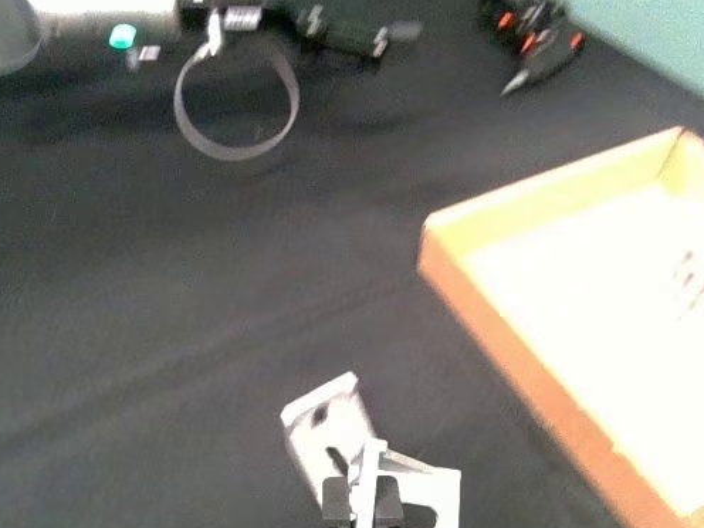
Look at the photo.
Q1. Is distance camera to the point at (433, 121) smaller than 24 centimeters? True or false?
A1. false

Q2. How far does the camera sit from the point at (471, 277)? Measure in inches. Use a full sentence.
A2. The distance between the lens and the point at (471, 277) is 11.8 inches.

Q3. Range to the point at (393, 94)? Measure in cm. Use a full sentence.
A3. The point at (393, 94) has a depth from the camera of 48.4 centimeters.

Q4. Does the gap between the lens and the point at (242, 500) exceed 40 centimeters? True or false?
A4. false

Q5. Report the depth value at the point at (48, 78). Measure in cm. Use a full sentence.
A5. The distance between the lens and the point at (48, 78) is 48.2 centimeters.

